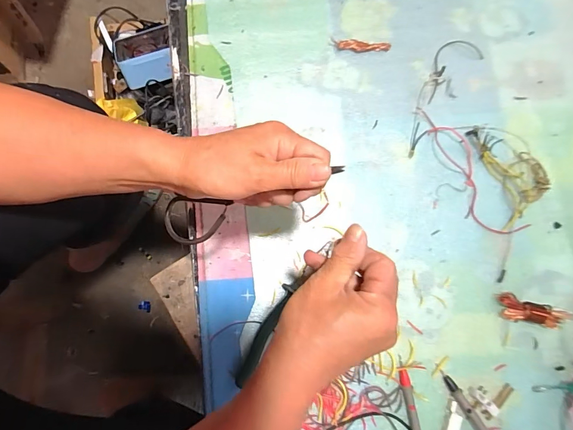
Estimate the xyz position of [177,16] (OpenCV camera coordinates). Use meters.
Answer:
(-0.164, -0.297, 0.515)

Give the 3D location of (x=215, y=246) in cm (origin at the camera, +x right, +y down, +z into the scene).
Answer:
(-9.1, 4.1, 44.7)

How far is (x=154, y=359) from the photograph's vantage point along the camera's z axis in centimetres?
66.7

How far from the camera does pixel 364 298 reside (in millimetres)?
242

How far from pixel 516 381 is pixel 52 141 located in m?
0.555

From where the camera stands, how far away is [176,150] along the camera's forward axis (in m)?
0.253

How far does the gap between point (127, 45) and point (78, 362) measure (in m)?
0.635

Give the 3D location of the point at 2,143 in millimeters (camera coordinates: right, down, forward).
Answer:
(-213, -54, 253)

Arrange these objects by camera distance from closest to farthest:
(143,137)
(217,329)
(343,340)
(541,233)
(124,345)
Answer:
(343,340), (143,137), (217,329), (541,233), (124,345)

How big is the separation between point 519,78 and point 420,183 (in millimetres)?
215

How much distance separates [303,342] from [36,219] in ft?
0.965

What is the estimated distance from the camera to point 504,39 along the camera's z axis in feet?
1.724

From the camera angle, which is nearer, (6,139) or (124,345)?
(6,139)

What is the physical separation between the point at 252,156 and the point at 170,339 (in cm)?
55.4

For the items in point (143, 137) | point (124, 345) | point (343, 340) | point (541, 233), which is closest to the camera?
point (343, 340)

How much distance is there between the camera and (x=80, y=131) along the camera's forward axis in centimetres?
25.6

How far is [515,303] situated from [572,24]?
42.2 centimetres

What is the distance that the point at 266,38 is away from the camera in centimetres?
50.4

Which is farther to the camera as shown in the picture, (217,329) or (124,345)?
(124,345)

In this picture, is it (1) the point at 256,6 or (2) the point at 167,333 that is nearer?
(1) the point at 256,6

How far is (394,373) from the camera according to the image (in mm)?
431

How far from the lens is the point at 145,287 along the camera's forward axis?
0.707m

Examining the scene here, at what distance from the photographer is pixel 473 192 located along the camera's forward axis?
1.572ft
